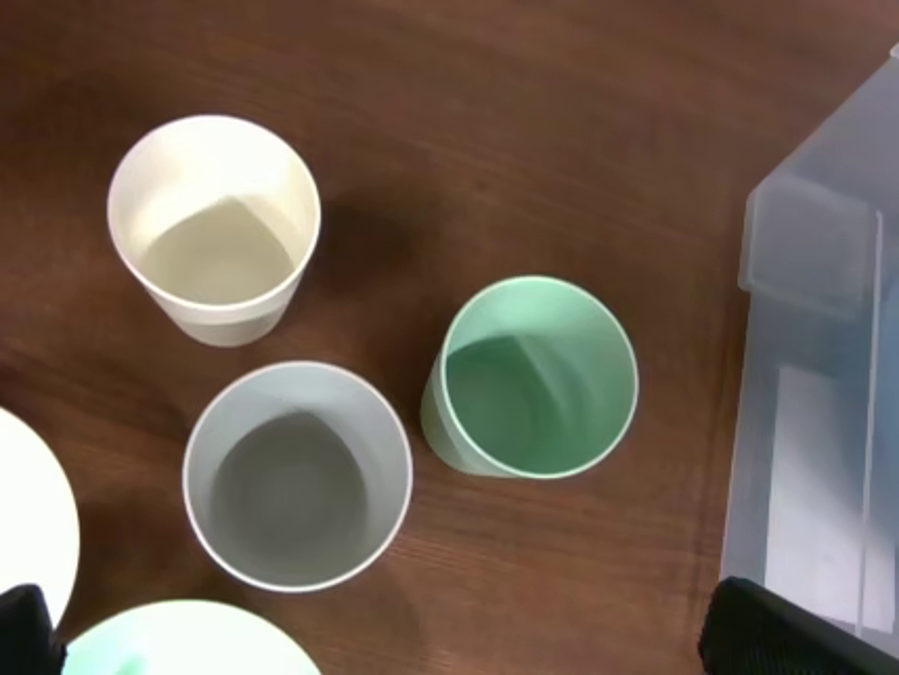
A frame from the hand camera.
<question>Would pulling the cream cup near column 214, row 227 toward the green cup near column 533, row 380 mean dragging it to the left in the image?</question>
<answer>No.</answer>
<question>An arrow in the image starts at the cream cup near column 214, row 227 and ends at the green cup near column 533, row 380. Ignoring vertical movement, which way does it point, right or left?</question>
<answer>Right.</answer>
